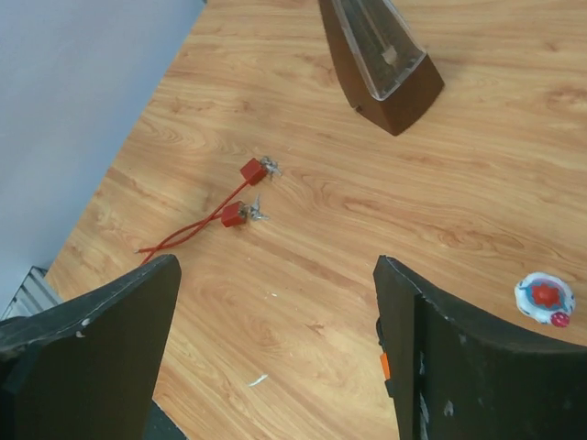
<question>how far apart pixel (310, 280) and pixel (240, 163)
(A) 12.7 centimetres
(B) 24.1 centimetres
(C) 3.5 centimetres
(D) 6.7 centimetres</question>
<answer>B</answer>
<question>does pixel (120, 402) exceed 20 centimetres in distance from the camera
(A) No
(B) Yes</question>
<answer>A</answer>
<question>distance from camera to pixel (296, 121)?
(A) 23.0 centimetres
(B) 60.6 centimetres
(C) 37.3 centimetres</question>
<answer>B</answer>
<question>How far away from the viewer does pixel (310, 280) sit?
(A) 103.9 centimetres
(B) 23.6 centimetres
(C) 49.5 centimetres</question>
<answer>C</answer>
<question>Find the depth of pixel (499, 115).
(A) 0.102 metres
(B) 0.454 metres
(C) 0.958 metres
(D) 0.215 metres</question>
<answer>B</answer>
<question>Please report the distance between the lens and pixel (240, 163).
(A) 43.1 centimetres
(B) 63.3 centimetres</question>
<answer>B</answer>
